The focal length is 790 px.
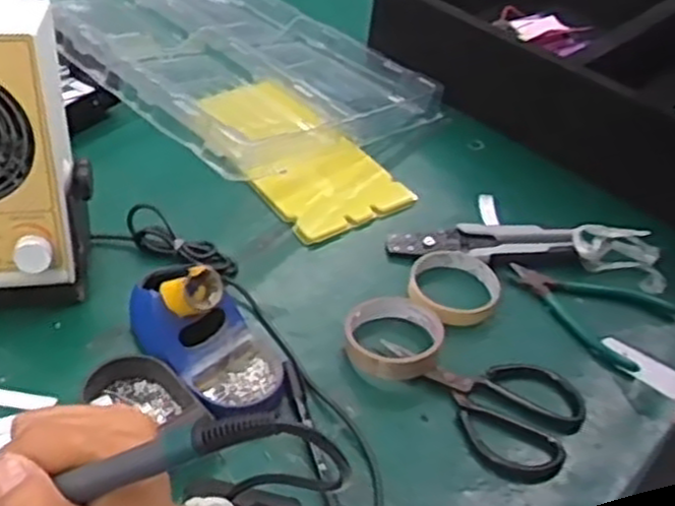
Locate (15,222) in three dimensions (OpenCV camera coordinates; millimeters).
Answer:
(-252, -24, 610)

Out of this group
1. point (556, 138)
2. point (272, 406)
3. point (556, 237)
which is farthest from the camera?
point (556, 138)

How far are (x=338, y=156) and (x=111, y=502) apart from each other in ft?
1.907

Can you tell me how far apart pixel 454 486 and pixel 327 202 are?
15.97 inches

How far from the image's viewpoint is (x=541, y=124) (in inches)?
34.92

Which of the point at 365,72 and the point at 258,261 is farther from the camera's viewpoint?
the point at 365,72

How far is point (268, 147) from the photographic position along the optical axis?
767 mm

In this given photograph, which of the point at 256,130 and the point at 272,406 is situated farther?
the point at 256,130

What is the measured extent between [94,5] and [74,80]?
155mm

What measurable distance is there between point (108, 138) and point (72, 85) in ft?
0.470

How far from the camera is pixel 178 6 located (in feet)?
3.079

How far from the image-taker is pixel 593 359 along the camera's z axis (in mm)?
704

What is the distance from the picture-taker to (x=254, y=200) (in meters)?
0.801

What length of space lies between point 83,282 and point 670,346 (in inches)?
20.95

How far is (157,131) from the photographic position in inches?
30.38

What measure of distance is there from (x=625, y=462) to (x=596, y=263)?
8.66 inches

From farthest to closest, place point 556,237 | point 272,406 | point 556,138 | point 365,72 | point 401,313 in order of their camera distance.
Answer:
point 365,72 > point 556,138 > point 556,237 > point 401,313 > point 272,406

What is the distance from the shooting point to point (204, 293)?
620mm

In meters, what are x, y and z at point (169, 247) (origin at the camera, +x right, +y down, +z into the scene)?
(-0.157, -0.005, 0.730)

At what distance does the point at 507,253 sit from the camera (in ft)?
2.545

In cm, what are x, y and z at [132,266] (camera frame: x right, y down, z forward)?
(-19.0, 1.3, 72.5)

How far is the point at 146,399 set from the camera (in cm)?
61.8

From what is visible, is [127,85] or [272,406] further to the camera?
[127,85]
